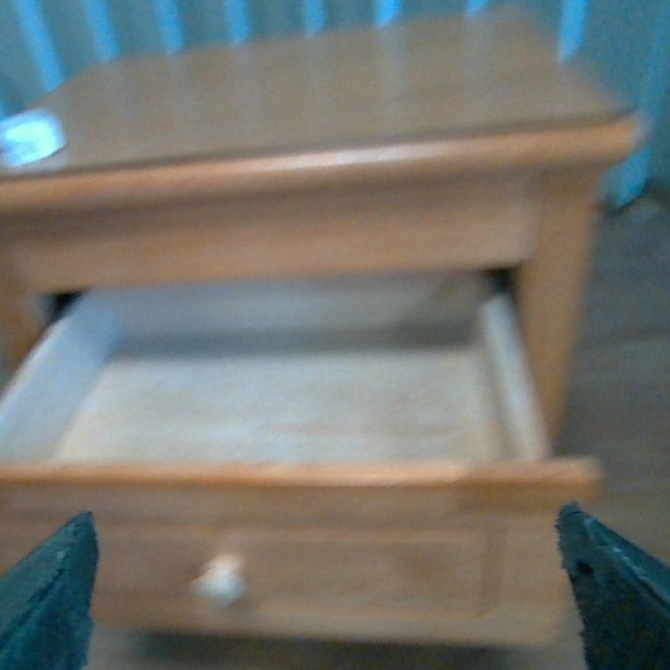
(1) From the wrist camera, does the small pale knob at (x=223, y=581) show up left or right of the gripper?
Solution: left
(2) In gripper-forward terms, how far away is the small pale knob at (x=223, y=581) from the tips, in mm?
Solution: approximately 169 mm
